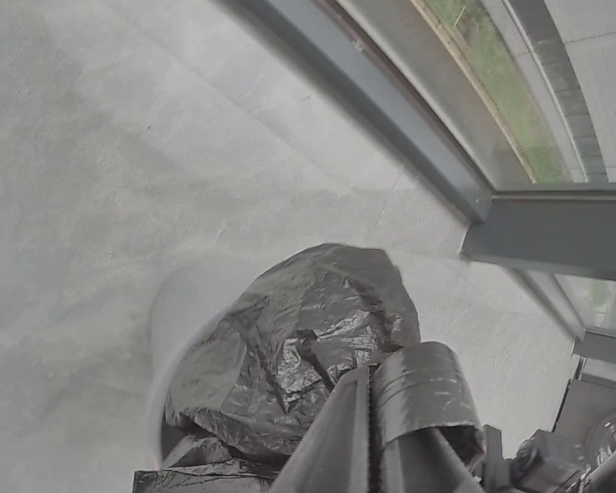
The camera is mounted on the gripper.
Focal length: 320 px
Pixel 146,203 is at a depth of 37 cm.
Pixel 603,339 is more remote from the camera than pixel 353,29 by 88 cm.
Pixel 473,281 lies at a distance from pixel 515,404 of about 69 cm.
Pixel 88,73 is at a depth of 31 cm.
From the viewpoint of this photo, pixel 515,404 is 100 cm away.
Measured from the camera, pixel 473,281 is 74 cm away.
